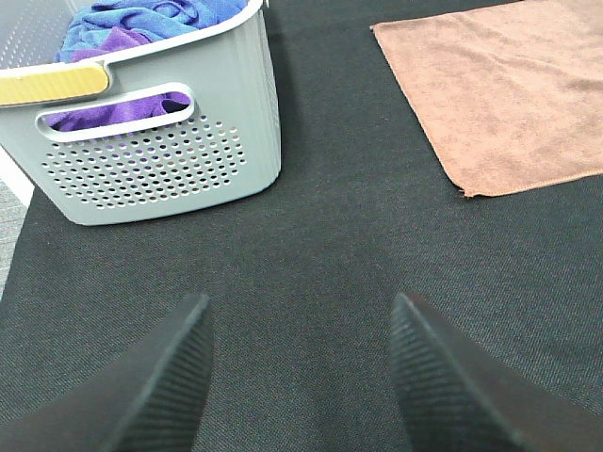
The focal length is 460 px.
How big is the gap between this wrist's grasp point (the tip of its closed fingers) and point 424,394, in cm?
3.5

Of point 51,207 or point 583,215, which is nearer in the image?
point 583,215

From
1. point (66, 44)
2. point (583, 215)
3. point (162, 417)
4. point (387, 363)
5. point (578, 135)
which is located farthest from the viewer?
point (66, 44)

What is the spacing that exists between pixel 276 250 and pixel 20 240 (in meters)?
0.27

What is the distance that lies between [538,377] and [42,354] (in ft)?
1.28

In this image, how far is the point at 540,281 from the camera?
0.39 metres

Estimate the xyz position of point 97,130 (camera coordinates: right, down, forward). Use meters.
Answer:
(-0.162, -0.060, 0.374)

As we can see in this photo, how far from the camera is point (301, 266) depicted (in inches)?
16.56

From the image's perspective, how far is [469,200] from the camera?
447 millimetres

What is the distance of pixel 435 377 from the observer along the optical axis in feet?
0.31

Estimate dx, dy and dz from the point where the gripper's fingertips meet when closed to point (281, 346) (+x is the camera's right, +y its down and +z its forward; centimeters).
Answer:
(-1.5, 8.2, 25.4)

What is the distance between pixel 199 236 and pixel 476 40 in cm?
43.9

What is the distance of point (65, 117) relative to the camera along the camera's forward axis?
436 mm

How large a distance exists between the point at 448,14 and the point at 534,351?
486 millimetres

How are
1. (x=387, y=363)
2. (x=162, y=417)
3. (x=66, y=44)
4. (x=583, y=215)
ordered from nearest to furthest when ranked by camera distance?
(x=162, y=417) < (x=387, y=363) < (x=583, y=215) < (x=66, y=44)

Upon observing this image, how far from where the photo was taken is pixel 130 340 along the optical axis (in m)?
0.39

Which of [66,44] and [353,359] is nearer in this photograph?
[353,359]

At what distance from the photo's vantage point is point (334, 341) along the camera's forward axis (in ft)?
1.22

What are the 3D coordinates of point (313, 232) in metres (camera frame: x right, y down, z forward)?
(0.013, 0.026, 0.445)

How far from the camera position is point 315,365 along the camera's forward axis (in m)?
0.36

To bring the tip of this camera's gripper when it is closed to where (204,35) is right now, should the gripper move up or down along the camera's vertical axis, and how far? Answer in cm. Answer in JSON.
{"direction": "up", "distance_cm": 14.9}

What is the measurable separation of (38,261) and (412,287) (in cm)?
35.6

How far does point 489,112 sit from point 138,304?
416mm

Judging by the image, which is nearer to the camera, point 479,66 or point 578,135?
point 578,135

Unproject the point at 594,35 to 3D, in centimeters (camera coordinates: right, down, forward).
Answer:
(37.0, -21.4, 58.9)

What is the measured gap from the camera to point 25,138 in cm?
37.1

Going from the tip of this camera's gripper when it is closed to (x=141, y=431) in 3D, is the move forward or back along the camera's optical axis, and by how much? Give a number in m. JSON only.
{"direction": "back", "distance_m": 0.044}
